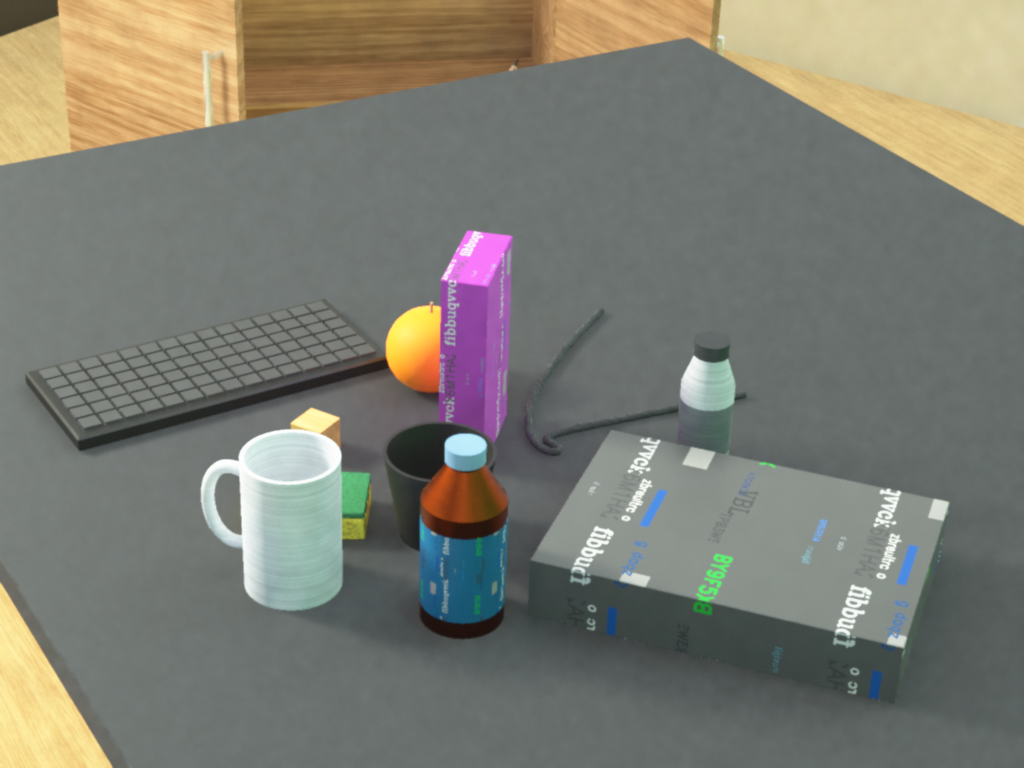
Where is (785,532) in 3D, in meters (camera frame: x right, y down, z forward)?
(0.211, 0.114, 1.542)

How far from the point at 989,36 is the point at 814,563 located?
3328 millimetres

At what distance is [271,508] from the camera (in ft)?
4.847

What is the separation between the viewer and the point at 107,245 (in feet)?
6.709

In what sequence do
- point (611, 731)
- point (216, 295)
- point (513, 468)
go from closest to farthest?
1. point (611, 731)
2. point (513, 468)
3. point (216, 295)

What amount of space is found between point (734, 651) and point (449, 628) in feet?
0.696

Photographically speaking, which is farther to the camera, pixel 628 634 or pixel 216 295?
pixel 216 295

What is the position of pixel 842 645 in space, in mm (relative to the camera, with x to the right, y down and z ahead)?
(238, 188, 1439)

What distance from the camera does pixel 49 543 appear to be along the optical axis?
5.211ft

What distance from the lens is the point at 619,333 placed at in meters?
1.918

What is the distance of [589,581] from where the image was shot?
1491mm

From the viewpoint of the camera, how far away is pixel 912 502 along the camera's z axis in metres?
1.584

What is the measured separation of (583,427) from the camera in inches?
69.16

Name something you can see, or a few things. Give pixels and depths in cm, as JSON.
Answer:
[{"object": "box", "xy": [476, 333], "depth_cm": 163.4}]

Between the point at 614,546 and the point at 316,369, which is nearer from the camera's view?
the point at 614,546

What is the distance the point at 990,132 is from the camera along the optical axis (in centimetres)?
459.6

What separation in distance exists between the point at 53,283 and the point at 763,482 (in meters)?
0.770

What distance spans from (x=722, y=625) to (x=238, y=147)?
102.7 cm
